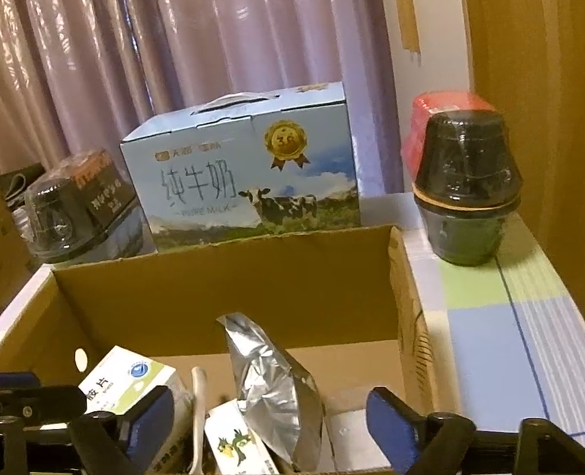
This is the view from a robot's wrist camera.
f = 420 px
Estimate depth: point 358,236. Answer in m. 0.345
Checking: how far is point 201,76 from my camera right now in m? 1.395
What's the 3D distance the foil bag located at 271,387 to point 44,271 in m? 0.568
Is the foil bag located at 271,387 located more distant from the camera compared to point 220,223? no
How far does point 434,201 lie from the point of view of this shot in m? 0.454
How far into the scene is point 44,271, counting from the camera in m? 0.669
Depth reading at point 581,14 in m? 0.485
